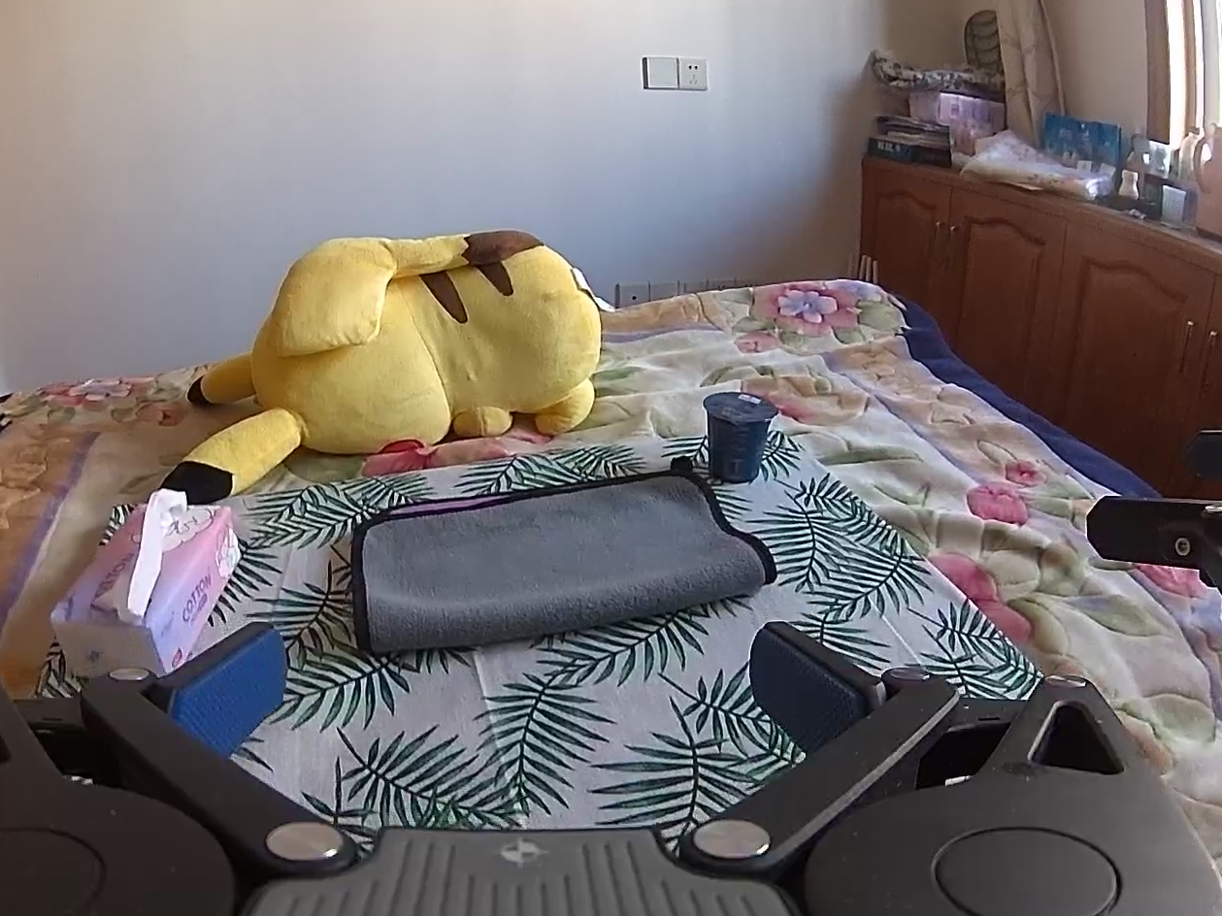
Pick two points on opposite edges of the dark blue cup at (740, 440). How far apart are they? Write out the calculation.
Physical size ≈ 8.2 cm
Endpoints: (740, 392), (740, 481)
Size in pixels = 481 - 392 = 89 px
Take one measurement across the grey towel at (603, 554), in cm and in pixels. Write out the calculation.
Physical size ≈ 28.9 cm
Endpoints: (353, 588), (746, 535)
Size in pixels = √((746 - 353)² + (588 - 535)²) = 397 px
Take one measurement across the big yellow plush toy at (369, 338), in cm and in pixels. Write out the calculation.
Physical size ≈ 22.0 cm
Endpoints: (350, 238), (390, 441)
Size in pixels = √((390 - 350)² + (441 - 238)²) = 207 px
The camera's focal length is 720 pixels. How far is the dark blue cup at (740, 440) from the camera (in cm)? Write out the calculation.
Distance from the camera = focal length · physical size / size in pixels = 720 · 8.2 / 89 = 66.3 cm
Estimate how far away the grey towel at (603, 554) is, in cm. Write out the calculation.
Distance from the camera = focal length · physical size / size in pixels = 720 · 28.9 / 397 = 52.4 cm
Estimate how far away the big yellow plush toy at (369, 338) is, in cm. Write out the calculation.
Distance from the camera = focal length · physical size / size in pixels = 720 · 22.0 / 207 = 76.5 cm
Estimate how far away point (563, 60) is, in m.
1.550
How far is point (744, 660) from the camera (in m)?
0.438
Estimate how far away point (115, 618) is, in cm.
40.2
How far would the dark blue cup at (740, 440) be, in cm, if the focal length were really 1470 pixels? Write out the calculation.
Distance from the camera = focal length · physical size / size in pixels = 1470 · 8.2 / 89 = 135.4 cm
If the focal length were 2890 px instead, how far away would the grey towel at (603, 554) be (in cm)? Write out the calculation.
Distance from the camera = focal length · physical size / size in pixels = 2890 · 28.9 / 397 = 210.4 cm
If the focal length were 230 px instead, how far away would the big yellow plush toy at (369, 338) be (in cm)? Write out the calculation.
Distance from the camera = focal length · physical size / size in pixels = 230 · 22.0 / 207 = 24.4 cm
